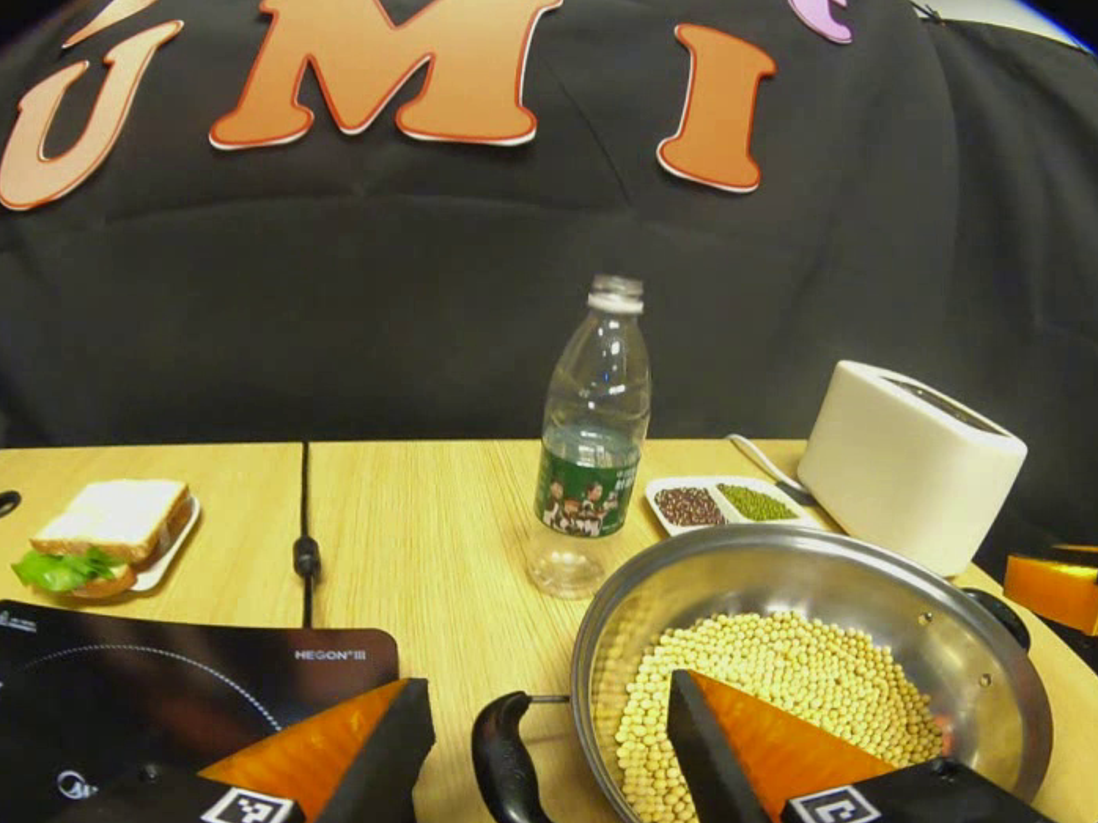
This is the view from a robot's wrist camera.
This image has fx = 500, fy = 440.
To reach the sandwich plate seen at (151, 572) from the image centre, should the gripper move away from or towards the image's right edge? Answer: away from
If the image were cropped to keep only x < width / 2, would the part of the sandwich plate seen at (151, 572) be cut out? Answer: no
